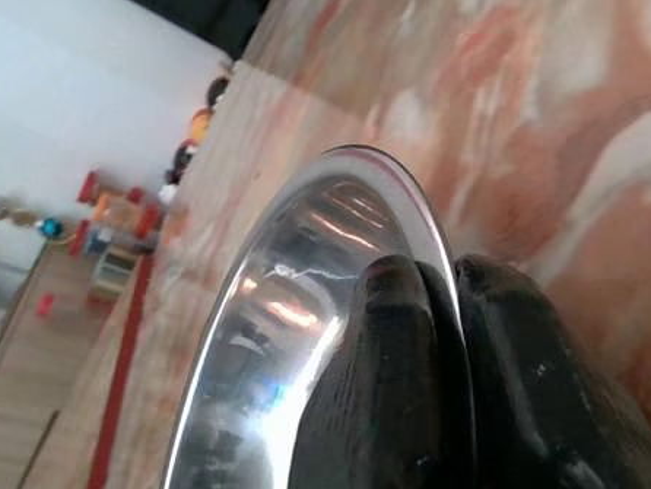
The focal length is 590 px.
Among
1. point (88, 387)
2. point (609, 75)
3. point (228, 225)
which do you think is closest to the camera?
point (609, 75)

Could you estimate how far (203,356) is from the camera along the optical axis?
0.739 ft

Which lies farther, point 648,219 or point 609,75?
point 609,75

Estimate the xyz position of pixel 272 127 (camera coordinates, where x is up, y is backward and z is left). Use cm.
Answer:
(9.8, -50.0, 4.4)

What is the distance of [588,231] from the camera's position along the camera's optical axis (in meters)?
0.138

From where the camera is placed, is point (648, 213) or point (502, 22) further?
point (502, 22)

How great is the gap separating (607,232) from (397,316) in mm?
84

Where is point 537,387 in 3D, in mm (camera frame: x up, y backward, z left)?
(-15, -61, -23)

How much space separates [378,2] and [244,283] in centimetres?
23.1

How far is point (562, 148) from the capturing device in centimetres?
15.8

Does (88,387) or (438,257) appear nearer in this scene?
(438,257)

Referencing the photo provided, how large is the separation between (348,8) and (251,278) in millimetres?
283

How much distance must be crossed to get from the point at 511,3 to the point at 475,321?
180mm

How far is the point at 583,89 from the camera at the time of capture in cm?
15.9

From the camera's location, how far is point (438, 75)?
9.72 inches

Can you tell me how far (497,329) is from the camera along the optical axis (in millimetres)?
69

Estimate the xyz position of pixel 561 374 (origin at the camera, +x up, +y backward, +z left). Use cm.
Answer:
(-1.4, -6.2, -2.6)

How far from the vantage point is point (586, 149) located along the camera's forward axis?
0.149 m

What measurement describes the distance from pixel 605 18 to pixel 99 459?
0.679 meters

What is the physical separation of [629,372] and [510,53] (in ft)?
0.419

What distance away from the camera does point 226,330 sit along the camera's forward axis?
222mm

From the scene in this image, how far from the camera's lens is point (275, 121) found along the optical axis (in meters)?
0.498

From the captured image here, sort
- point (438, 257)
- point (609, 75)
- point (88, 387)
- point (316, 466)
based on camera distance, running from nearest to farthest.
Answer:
1. point (316, 466)
2. point (438, 257)
3. point (609, 75)
4. point (88, 387)
